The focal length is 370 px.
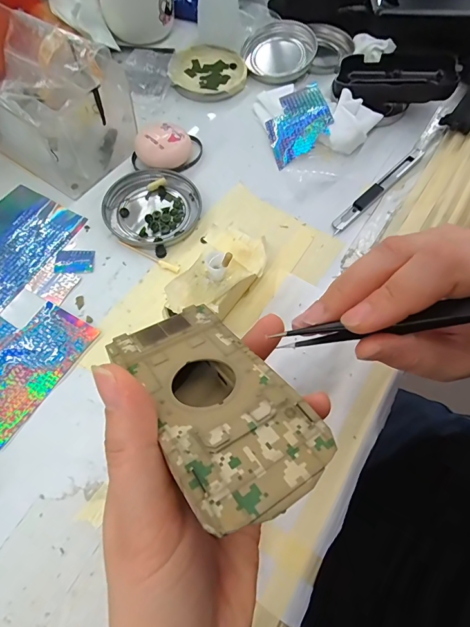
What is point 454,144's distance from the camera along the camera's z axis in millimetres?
348

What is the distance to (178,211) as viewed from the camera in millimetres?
310

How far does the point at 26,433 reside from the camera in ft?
0.757

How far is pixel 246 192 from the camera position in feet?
1.059

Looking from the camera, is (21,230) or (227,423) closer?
(227,423)

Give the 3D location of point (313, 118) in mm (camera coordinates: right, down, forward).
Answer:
(72, -180, 337)

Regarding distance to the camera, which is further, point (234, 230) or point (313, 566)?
point (234, 230)

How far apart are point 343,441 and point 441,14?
0.435m

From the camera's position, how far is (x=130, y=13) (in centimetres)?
39.3

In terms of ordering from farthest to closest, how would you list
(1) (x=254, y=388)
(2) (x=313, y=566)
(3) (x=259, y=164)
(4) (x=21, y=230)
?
(3) (x=259, y=164)
(4) (x=21, y=230)
(2) (x=313, y=566)
(1) (x=254, y=388)

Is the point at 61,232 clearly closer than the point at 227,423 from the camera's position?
No

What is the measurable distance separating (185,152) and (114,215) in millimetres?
85

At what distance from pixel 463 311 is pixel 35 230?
303 mm

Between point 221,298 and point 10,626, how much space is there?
21.1cm

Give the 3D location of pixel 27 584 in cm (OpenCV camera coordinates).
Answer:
(-11.3, 14.7, 19.9)

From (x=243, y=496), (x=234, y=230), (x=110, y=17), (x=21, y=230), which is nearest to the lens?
(x=243, y=496)

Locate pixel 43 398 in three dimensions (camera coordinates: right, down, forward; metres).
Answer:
(-0.126, 0.056, 0.240)

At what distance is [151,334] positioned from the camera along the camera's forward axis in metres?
0.163

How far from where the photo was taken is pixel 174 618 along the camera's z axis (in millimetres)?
118

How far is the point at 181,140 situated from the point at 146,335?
0.735 feet

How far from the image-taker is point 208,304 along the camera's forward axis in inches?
9.22

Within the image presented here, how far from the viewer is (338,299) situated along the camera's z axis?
160mm

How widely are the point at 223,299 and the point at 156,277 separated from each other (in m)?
0.068
